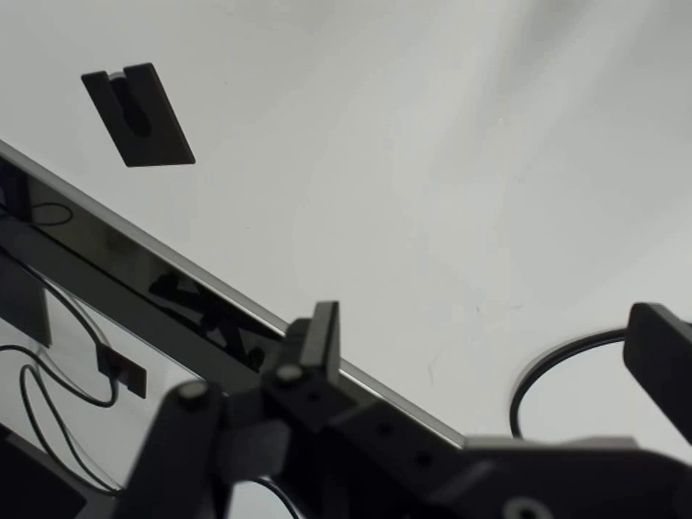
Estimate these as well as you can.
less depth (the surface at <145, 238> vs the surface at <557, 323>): the surface at <557, 323>
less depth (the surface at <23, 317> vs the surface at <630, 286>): the surface at <630, 286>
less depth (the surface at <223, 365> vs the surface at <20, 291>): the surface at <223, 365>
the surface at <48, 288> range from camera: 0.63 m
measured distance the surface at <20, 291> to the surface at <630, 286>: 0.68 m
